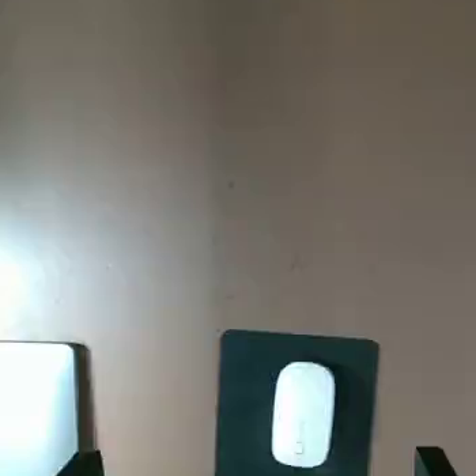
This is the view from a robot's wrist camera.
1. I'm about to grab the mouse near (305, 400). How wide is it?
6.0 centimetres
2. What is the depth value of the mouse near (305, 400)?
52.6 centimetres
